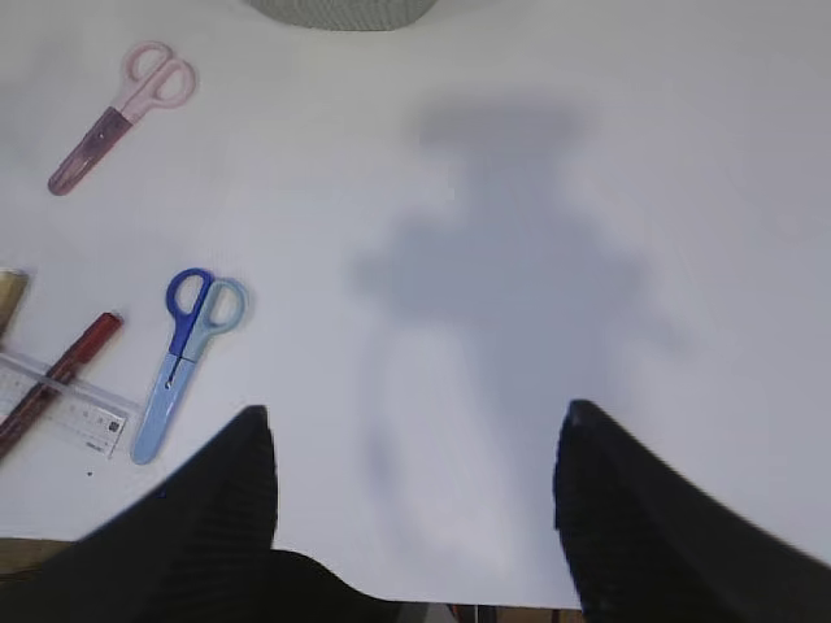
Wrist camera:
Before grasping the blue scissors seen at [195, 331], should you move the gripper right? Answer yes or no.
no
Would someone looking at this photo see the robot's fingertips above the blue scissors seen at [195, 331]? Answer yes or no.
No.
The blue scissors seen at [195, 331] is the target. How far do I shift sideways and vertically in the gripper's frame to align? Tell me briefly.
Go 12.9 centimeters to the left and 11.4 centimeters down.
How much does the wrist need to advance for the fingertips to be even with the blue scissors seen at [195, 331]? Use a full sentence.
The fingertips would come level with the blue scissors seen at [195, 331] after a forward move of 25.1 centimeters.
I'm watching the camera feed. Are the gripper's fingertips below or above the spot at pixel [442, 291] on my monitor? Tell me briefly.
The gripper's fingertips appear below the spot at pixel [442, 291] in the image.
